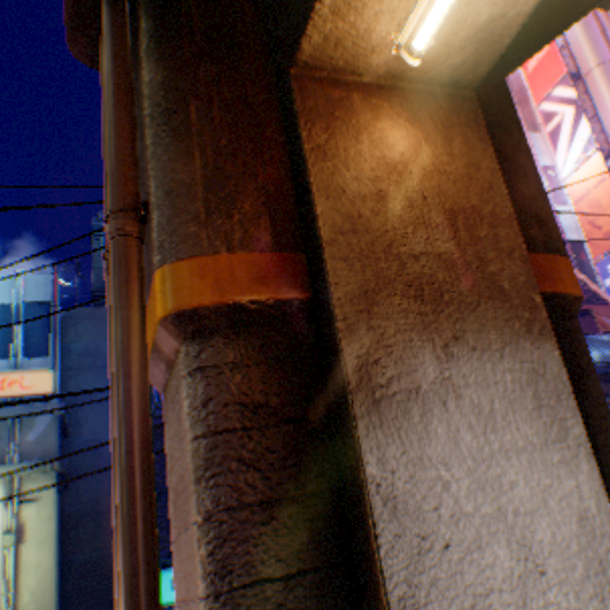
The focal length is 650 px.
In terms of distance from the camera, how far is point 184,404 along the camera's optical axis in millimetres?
3965

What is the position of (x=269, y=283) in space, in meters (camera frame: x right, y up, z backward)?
(-0.20, 0.15, -4.09)

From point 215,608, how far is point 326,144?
279 centimetres

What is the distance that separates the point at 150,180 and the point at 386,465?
2463 millimetres

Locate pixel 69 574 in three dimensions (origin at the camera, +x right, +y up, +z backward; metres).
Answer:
(-6.22, -7.24, -19.00)

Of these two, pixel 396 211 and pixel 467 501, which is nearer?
pixel 467 501

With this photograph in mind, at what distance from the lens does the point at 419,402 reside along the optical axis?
12.1 ft

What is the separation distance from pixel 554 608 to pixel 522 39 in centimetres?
501

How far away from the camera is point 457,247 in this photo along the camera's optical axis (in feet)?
13.8

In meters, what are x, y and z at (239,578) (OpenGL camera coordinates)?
(-0.31, -1.39, -3.47)

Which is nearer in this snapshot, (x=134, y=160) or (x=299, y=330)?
(x=299, y=330)

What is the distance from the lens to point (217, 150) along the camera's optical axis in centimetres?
440

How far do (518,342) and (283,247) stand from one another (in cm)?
163

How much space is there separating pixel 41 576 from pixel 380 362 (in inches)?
615

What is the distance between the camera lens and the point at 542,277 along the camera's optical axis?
15.6 feet

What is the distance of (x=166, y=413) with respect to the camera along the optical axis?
4.78 metres

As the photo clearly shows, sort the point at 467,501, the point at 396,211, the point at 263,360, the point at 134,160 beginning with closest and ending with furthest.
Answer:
the point at 467,501
the point at 263,360
the point at 396,211
the point at 134,160

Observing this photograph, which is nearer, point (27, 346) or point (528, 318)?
point (528, 318)

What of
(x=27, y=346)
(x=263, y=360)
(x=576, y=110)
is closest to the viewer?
(x=263, y=360)

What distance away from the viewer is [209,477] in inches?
145

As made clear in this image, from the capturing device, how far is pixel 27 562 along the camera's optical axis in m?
16.6

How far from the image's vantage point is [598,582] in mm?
3530

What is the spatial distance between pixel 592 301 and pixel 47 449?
63.0 ft
